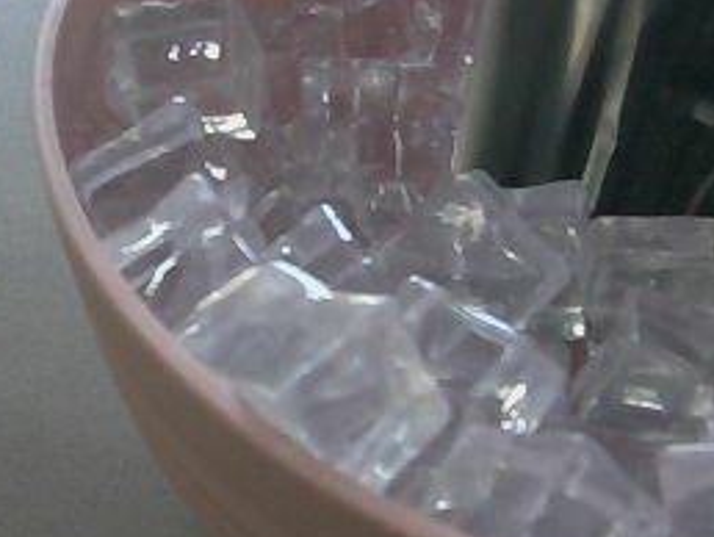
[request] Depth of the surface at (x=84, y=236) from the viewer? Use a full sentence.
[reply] Seen from the camera, the surface at (x=84, y=236) lies at a depth of 6.4 in.
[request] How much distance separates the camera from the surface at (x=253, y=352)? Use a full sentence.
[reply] Relative to the camera, the surface at (x=253, y=352) sits at a depth of 7.1 in.
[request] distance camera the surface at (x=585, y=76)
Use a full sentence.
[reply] The surface at (x=585, y=76) lies at roughly 8.9 in from the camera.
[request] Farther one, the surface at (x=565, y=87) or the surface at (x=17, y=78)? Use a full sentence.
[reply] Between the surface at (x=565, y=87) and the surface at (x=17, y=78), the greater distance from the camera belongs to the surface at (x=17, y=78).
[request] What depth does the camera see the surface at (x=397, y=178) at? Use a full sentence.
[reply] The range from the camera to the surface at (x=397, y=178) is 9.6 in.
